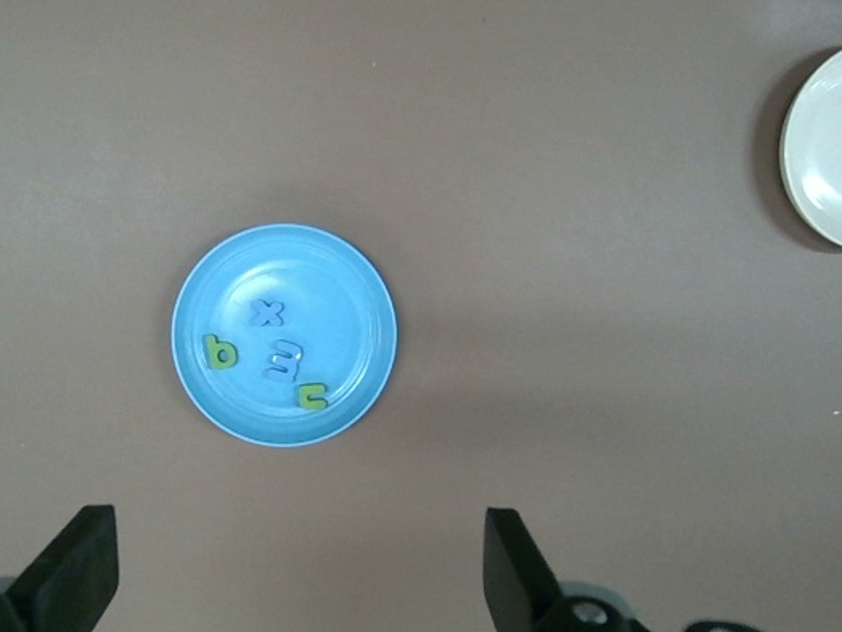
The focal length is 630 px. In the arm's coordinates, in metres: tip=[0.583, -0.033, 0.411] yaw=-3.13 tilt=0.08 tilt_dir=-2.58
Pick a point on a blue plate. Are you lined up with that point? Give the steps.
Blue plate: pixel (282, 333)
Going straight down, the gripper lands at: (297, 356)
Offset right in the picture ≈ -0.014 m
Offset up in the picture ≈ 0.021 m
Picture right, in the arm's axes = (cos(yaw), sin(yaw)) = (cos(-3.13), sin(-3.13)) = (-1.000, -0.012)
Picture up, in the arm's axes = (-sin(yaw), cos(yaw)) = (0.012, -1.000)
Move = offset right × picture right + offset up × picture up = -0.014 × (-1.000, -0.012) + 0.021 × (0.012, -1.000) = (0.014, -0.021) m
Target = tip + move = (0.583, -0.033) + (0.014, -0.021) = (0.597, -0.054) m
Length of the move = √(0.014² + (-0.021)²) = 0.025 m
Lined up (within 0.02 m)? 0.025 ≥ 0.02, so no
